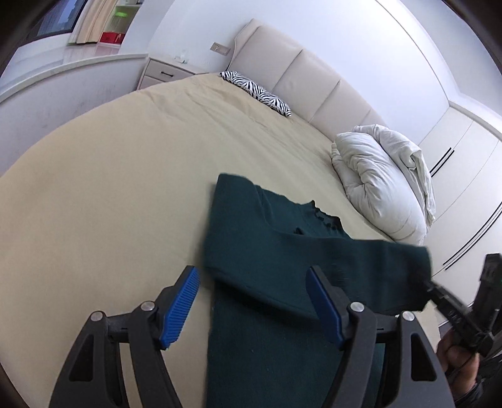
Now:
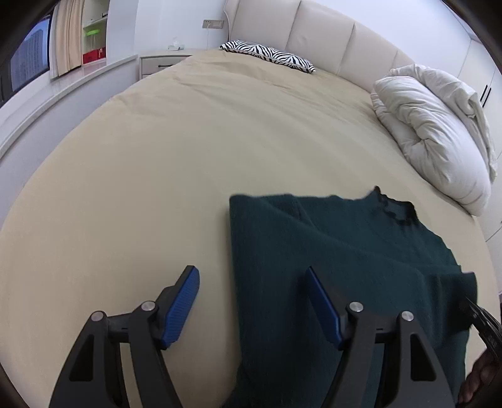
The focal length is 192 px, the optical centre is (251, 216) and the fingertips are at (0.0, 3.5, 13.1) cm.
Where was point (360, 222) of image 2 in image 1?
[298, 215]
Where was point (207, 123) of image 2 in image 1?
[213, 136]
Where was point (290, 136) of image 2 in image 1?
[262, 159]
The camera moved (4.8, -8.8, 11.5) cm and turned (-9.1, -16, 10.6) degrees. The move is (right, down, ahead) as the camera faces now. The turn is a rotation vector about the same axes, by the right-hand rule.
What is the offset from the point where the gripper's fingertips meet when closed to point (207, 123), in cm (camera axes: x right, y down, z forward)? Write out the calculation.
In image 1: (213, 136)
Lens distortion: noticeable, but triangulation still works here
Without the rotation = (213, 136) rotated by (9.1, 16, -10.6) degrees = (248, 104)
Shift in x = 248 − 207 = 41 px
Pixels from centre = 248 − 251 = -3 px
Depth = (focal length × move right − pixels from centre × move ahead) ÷ shift = (192 × 4.8 − (-3) × 11.5) ÷ 41 = (921.6 − (-34.5)) ÷ 41 = 956.1 ÷ 41 = 23.3 cm
Right of the camera ≈ -5.9 cm
Down from the camera ≈ -12.7 cm
From the fingertips = (right, down, depth) − fingertips = (-5.9, -12.7, 23.3) − (0.0, 3.5, 13.1) = (-5.9, -16.2, 10.2) cm
Between the fingers? no
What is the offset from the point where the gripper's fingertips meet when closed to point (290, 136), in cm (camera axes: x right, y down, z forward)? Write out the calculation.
In image 1: (262, 159)
Lens distortion: too large to triangulate
Depth by eye ≈ 27.0 cm
Right of the camera ≈ 5.9 cm
Down from the camera ≈ -12.3 cm
From the fingertips = (right, down, depth) − fingertips = (5.9, -12.3, 27.0) − (0.0, 3.5, 13.1) = (5.9, -15.8, 13.9) cm
Between the fingers? no
